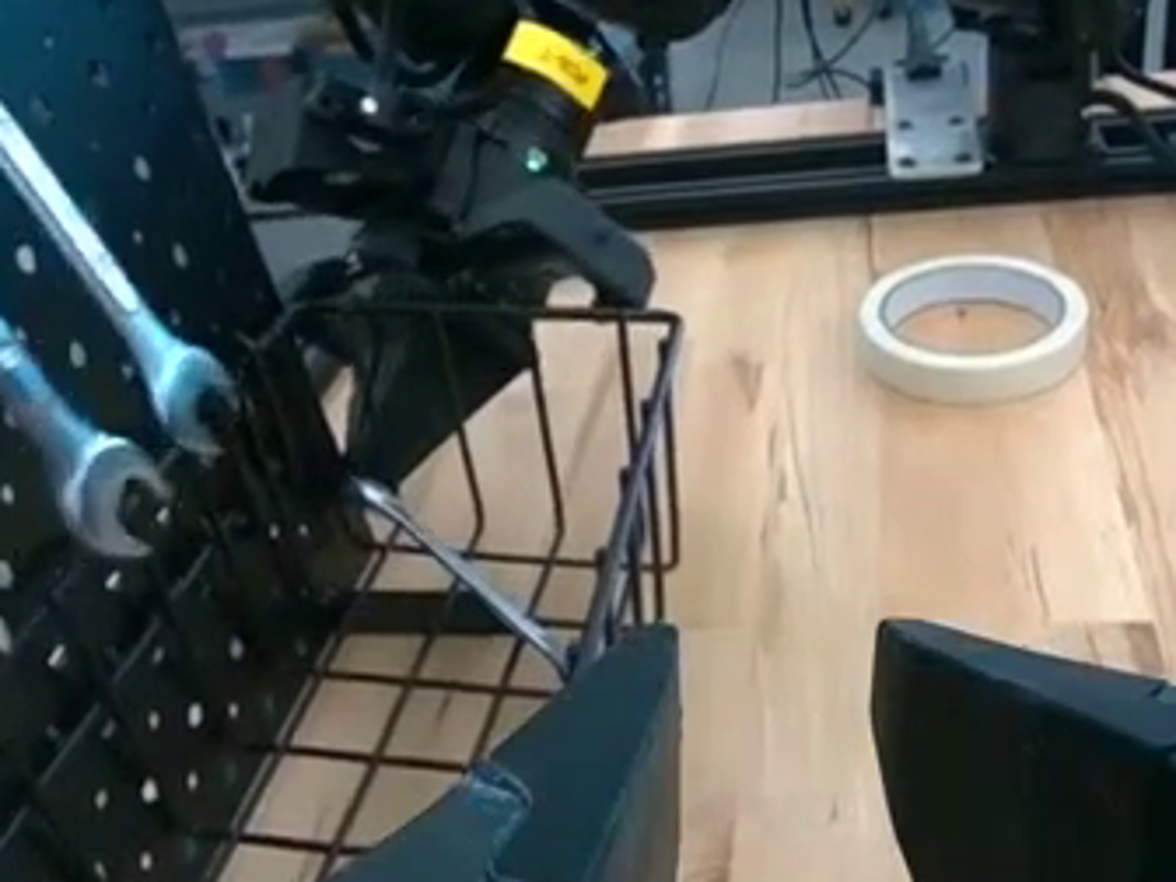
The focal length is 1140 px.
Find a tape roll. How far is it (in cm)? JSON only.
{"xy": [971, 278], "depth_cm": 54.7}
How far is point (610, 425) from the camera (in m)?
0.511
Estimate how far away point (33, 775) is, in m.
0.264
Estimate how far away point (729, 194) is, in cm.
65.0
